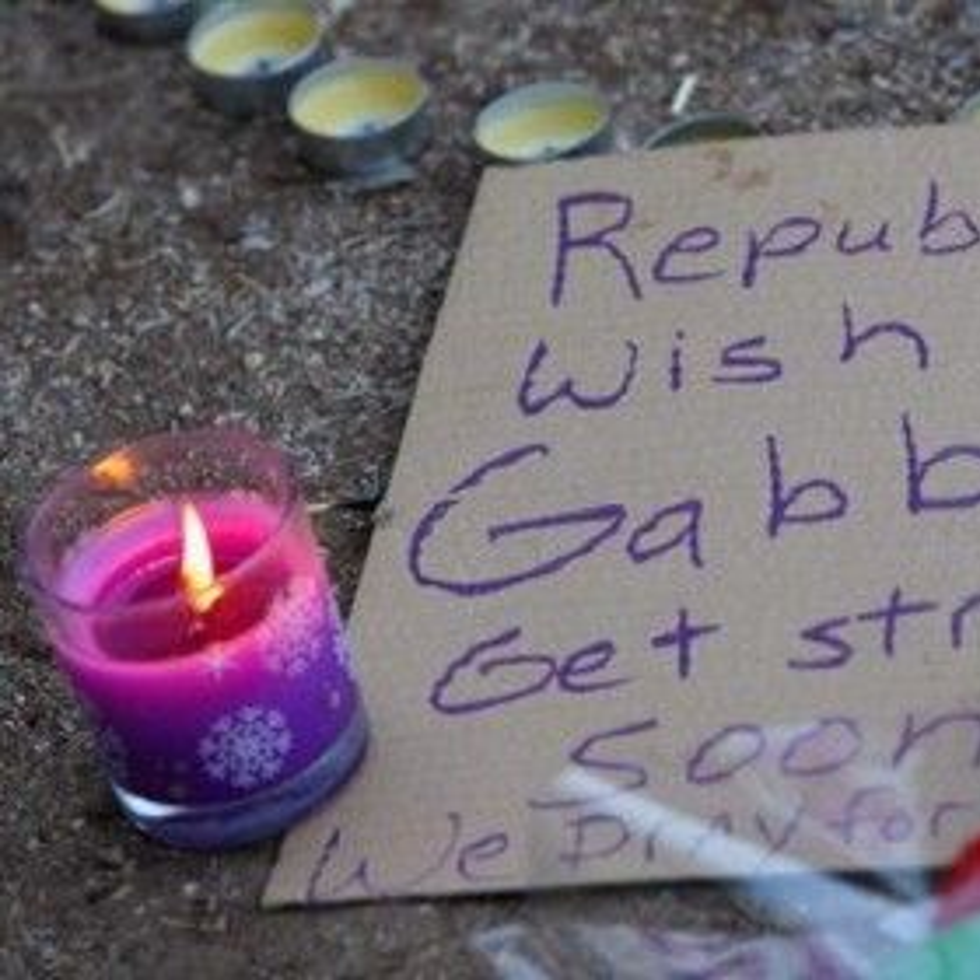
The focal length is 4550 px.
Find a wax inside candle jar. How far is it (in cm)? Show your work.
Location: (155, 579)
Edges: (64, 596), (274, 533)
Size in the image = √((274 - 64)² + (596 - 533)²) = 219 px
True size ≈ 5.0 cm
Depth = focal length × true size / size in the image = 4550 × 5.0 / 219 = 103.9 cm
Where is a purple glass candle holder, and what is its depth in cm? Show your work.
Location: (197, 635)
Edges: (131, 446), (267, 834)
Size in the image = √((267 - 131)² + (834 - 446)²) = 411 px
True size ≈ 9.4 cm
Depth = focal length × true size / size in the image = 4550 × 9.4 / 411 = 104.1 cm
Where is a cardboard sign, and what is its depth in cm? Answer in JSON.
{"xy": [918, 474], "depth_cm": 111.5}
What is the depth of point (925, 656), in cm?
106.6
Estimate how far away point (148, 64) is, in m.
1.345
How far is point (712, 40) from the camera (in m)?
1.305
